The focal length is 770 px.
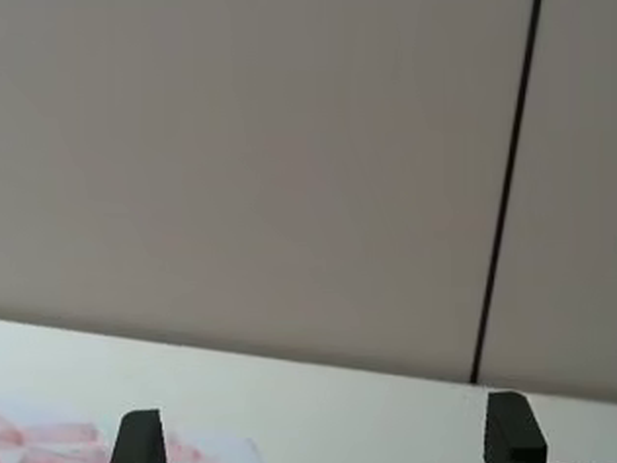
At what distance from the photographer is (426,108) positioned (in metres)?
0.412

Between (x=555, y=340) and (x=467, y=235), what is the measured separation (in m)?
0.085

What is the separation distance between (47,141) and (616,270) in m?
0.339

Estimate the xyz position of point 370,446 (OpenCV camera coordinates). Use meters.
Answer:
(0.032, 0.114, 0.407)

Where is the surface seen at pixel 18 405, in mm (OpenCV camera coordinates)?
(-156, 94, 413)

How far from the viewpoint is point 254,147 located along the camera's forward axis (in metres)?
0.439

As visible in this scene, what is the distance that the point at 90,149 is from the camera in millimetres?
457

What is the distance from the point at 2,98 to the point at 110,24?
87 millimetres

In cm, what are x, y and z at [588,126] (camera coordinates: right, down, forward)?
(14.7, -5.5, 40.2)

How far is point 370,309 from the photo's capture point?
1.525 feet

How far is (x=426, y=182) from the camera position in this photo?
42.9 centimetres

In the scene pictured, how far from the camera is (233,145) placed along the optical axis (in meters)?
0.440

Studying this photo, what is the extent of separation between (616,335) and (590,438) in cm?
6.4

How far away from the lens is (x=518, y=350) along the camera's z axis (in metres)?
0.458

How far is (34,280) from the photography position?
19.75 inches

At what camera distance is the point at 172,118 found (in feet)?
1.442

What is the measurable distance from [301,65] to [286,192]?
2.95 inches

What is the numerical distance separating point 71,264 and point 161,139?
11.0 centimetres
